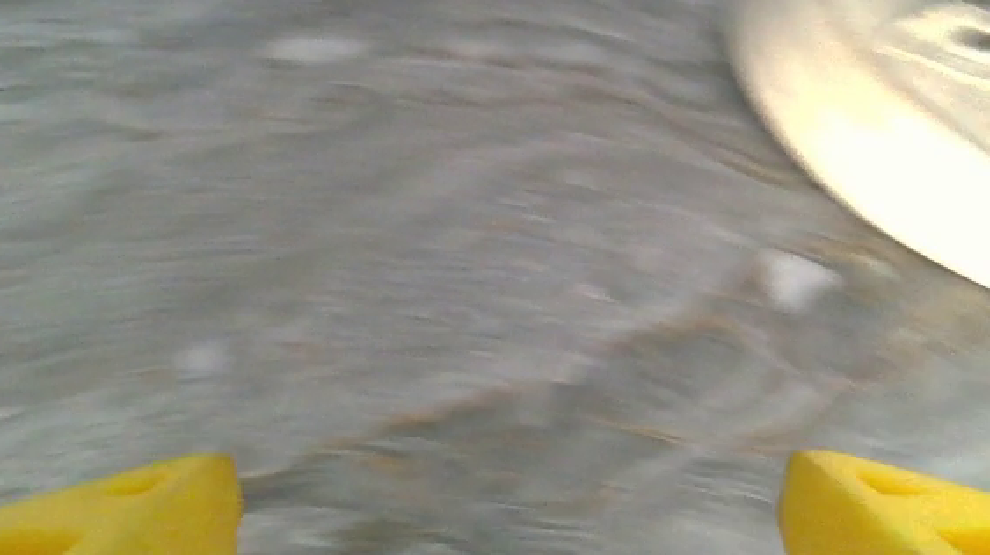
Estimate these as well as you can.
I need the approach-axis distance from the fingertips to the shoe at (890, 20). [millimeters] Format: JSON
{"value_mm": 137}
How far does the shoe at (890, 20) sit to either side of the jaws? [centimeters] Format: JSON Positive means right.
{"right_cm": 11.0}
